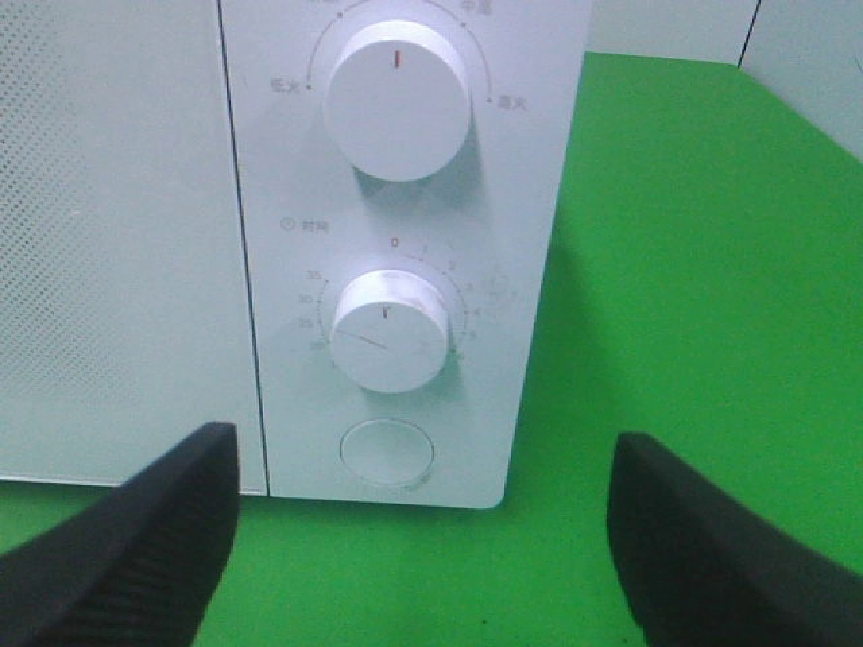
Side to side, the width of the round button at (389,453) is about 3.5 centimeters.
